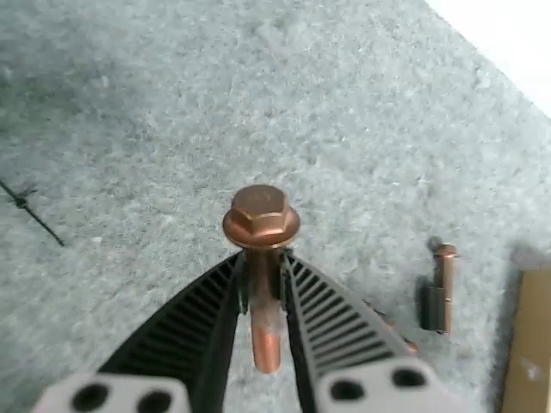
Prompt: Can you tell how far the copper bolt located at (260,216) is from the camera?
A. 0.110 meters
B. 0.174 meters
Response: A

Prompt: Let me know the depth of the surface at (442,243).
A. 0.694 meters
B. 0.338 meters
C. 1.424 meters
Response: B

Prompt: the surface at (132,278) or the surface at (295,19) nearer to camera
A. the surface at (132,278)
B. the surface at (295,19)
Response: A

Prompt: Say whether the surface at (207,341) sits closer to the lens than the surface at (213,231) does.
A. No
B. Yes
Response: B

